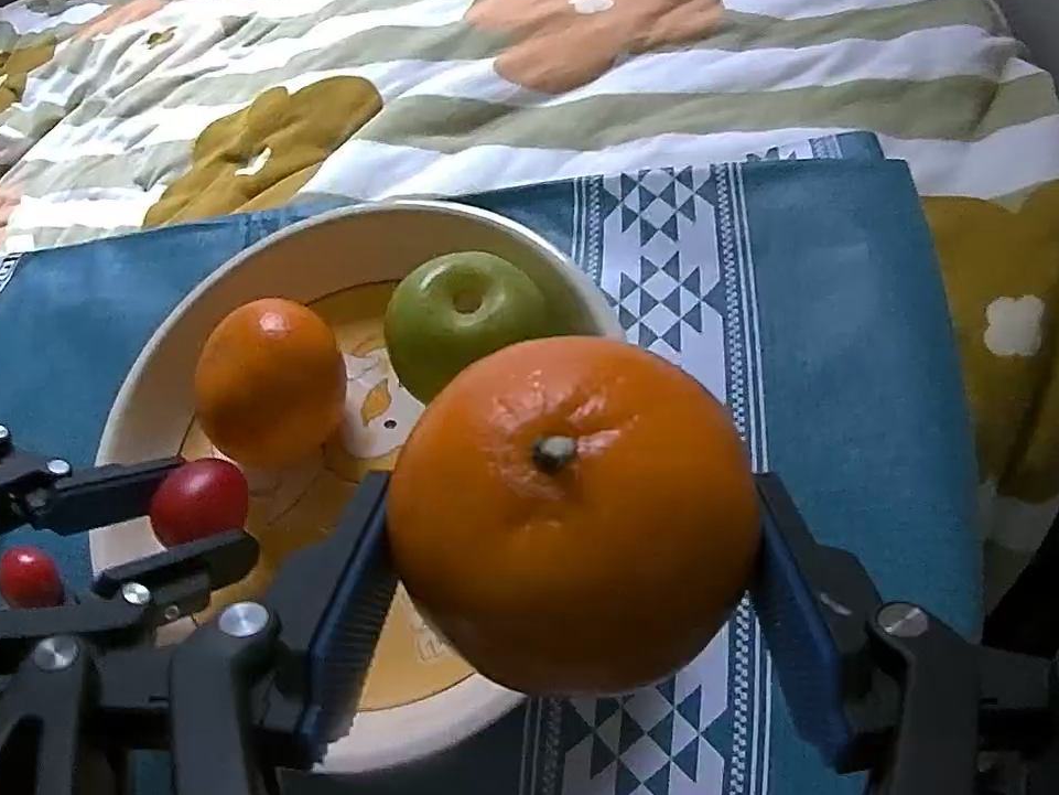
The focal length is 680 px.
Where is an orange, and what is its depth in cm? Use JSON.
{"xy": [574, 515], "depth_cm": 8.5}
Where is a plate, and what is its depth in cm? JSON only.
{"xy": [342, 261], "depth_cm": 26.0}
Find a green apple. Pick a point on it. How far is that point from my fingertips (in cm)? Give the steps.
Where the fingertips would meet: pixel (572, 501), depth ≈ 12.9 cm
Green apple: pixel (457, 311), depth ≈ 19.8 cm
Forward = object depth - fingertip depth = 19.8 - 12.9 = 6.9 cm
Right of the fingertips ≈ -3.3 cm
Down from the fingertips ≈ -3.7 cm
Total distance = √(forward² + right² + down²) = √(6.9² + (-3.3)² + (-3.7)²) = 8.5 cm
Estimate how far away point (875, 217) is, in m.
0.245
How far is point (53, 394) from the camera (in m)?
0.277
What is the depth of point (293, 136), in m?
0.670
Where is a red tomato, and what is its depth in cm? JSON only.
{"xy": [201, 500], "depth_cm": 17.8}
